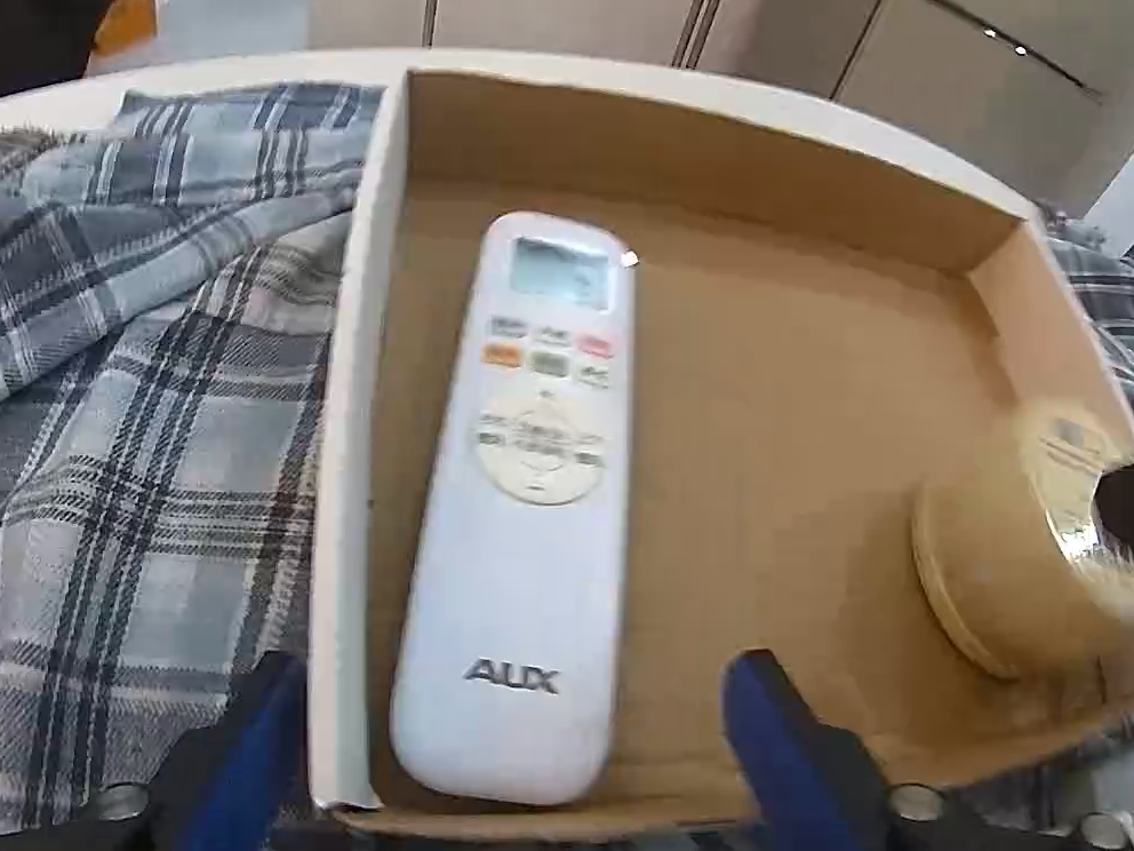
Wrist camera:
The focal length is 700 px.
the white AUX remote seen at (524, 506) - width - 4.1 centimetres
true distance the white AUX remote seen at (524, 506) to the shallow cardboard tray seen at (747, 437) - 7.2 centimetres
